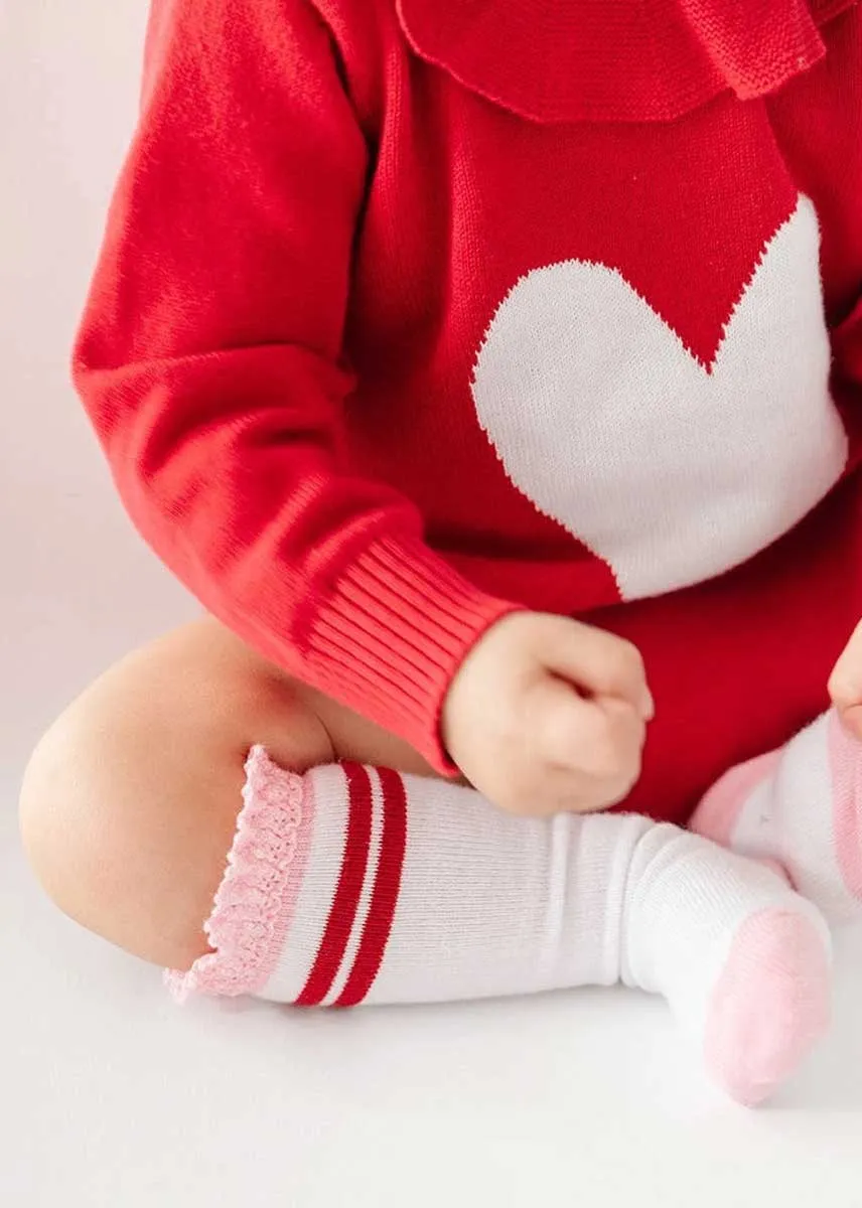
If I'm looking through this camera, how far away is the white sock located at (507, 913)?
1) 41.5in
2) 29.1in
2)
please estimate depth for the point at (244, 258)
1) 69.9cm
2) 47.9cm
1)
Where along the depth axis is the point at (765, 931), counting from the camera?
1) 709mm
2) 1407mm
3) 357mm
1)
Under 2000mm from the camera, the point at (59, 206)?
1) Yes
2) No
1)
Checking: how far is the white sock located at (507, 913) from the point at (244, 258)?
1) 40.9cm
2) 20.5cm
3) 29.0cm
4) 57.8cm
2)
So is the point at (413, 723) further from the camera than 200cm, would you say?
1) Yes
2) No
2)
